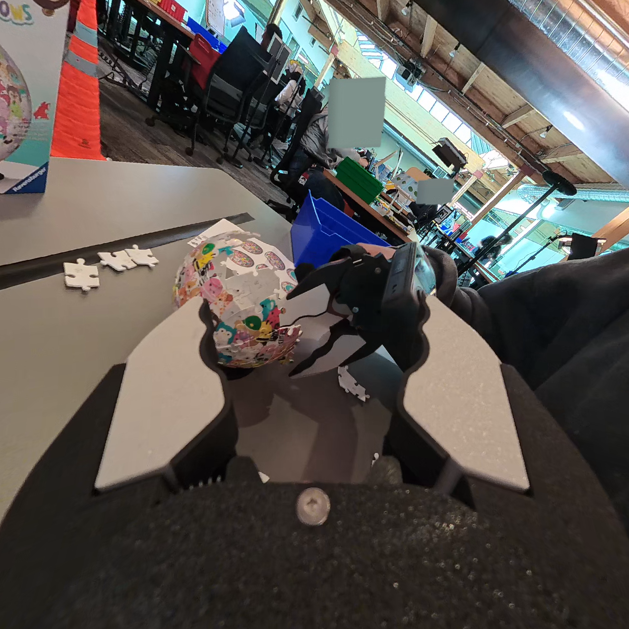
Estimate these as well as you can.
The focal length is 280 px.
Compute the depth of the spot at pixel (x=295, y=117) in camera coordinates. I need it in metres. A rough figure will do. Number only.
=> 3.92
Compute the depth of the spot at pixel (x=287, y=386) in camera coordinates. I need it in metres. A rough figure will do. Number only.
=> 0.32
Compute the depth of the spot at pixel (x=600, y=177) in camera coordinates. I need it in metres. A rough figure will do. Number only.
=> 4.93
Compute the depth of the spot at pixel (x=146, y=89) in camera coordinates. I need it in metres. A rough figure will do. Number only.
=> 3.05
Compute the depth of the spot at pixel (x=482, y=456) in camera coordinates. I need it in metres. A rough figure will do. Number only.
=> 0.06
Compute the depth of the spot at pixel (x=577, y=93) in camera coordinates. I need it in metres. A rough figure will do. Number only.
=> 3.02
